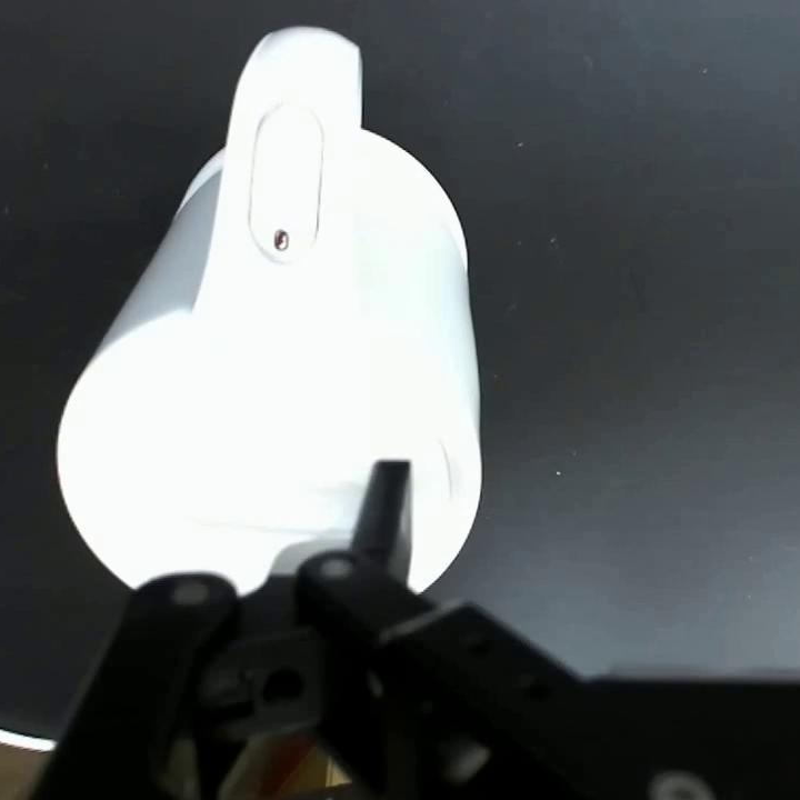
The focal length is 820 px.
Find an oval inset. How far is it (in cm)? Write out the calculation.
Position in the image: (285, 179)
Edges: (282, 255), (291, 106)
Apparent span = √((291 − 282)² + (255 − 106)²) = 149 px
Actual span ≈ 3.7 cm
Depth = focal length × actual span / apparent span = 820 × 3.7 / 149 = 20.4 cm
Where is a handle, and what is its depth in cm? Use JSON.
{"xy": [303, 66], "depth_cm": 21.5}
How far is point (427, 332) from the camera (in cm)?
24.6
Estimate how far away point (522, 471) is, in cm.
47.4
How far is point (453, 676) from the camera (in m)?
0.087
